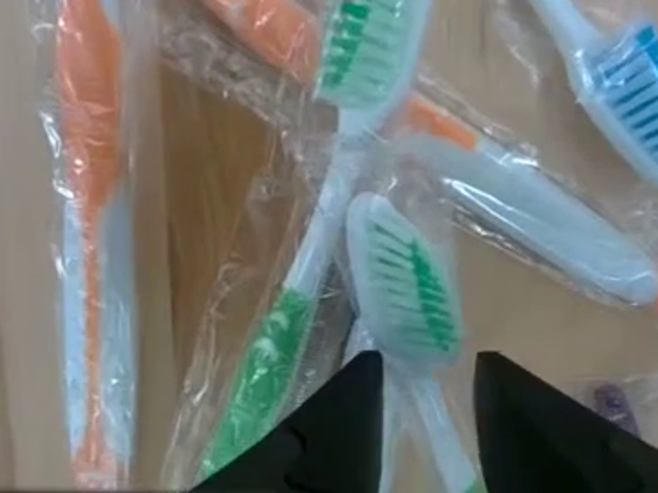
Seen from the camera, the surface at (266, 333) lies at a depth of 11 centimeters.
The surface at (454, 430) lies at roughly 12 centimeters from the camera.
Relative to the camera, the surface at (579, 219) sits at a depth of 11 centimeters.
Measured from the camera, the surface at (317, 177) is 12 centimeters away.
